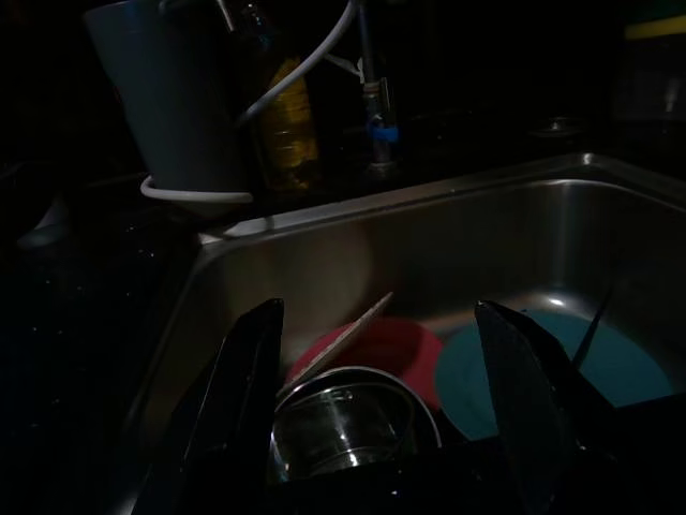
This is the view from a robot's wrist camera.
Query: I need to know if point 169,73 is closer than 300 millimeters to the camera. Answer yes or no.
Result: no
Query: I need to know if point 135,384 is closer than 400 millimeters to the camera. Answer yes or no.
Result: yes
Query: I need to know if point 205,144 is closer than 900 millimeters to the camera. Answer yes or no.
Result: yes
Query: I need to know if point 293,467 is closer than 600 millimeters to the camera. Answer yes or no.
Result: yes
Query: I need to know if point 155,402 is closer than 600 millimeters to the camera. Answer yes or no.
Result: yes
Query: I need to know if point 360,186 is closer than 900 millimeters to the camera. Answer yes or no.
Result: yes
